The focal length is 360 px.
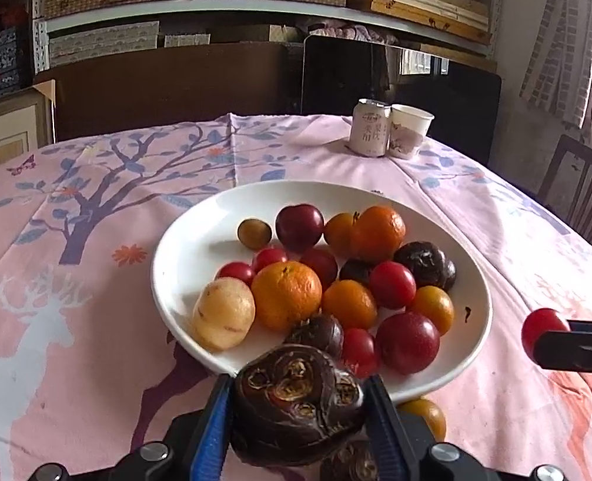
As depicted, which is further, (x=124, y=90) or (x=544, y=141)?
(x=544, y=141)

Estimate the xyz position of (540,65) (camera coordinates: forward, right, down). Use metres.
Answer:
(1.204, 1.066, -0.831)

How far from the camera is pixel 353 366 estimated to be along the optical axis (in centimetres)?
19.6

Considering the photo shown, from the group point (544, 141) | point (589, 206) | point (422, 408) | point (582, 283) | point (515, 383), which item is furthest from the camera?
point (544, 141)

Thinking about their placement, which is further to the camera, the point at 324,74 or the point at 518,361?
the point at 324,74

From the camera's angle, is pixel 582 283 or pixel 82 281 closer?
pixel 82 281

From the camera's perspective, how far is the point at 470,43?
138.0cm

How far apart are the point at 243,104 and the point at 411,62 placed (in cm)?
67.0

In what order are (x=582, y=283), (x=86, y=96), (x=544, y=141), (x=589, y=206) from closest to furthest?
1. (x=582, y=283)
2. (x=589, y=206)
3. (x=86, y=96)
4. (x=544, y=141)

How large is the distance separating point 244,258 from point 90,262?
0.473 feet

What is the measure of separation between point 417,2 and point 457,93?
43.5 centimetres

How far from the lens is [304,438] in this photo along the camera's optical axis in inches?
3.49

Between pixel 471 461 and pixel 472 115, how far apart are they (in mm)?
1684

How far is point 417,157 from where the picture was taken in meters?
0.605

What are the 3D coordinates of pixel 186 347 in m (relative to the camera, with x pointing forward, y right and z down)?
(0.186, -0.061, 0.058)

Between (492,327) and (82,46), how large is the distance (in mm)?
1372

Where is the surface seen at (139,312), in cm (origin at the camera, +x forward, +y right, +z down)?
(24.8, -11.7, 5.1)

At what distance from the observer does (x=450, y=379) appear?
0.180 metres

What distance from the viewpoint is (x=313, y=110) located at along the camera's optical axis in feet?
4.078

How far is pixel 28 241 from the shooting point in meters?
0.311

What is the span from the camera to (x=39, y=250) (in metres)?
0.300

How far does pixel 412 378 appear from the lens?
0.653 ft

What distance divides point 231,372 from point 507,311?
0.814ft
